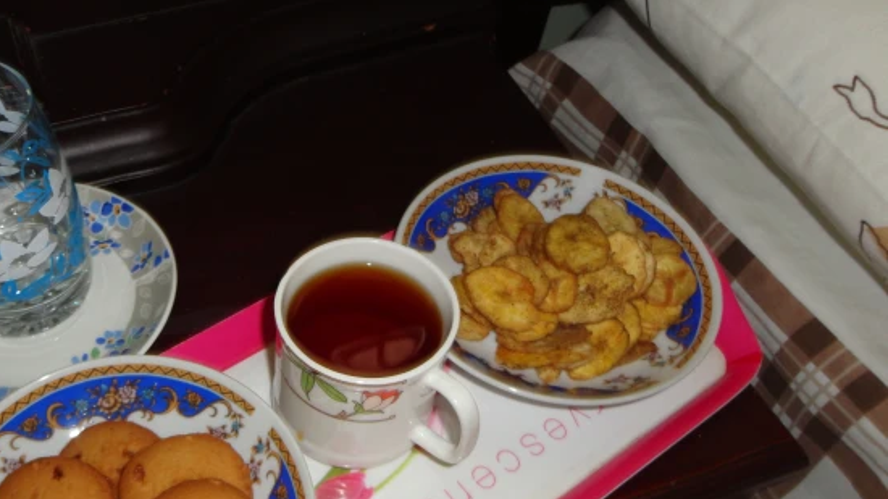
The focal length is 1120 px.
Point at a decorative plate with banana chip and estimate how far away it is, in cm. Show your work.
Position in the image: (567, 278)
Edge pixels: (415, 201), (709, 349)
Span in pixels = √((709 - 415)² + (349 - 201)²) = 329 px
Real span ≈ 15.7 cm
Distance = focal length × real span / span in pixels = 1120 × 15.7 / 329 = 53.4 cm
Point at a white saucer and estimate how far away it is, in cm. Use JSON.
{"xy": [18, 362], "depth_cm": 52.9}
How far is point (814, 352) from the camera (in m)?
0.54
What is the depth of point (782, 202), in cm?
57.6
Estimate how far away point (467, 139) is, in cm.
60.8
